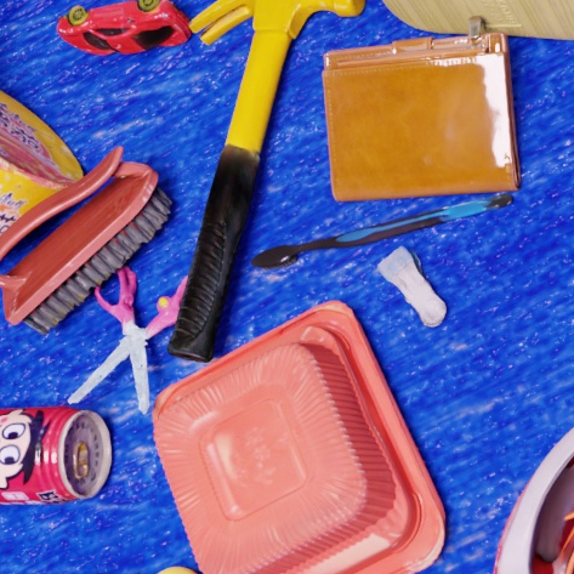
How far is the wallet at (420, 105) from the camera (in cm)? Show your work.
Edge pixels: (325, 111), (514, 111)
Physical span ≈ 12.7 cm
Span in pixels = 514 - 325 = 189 px
Focal length ≈ 1110 px
Depth = focal length * physical span / span in pixels = 1110 * 12.7 / 189 = 74.6 cm
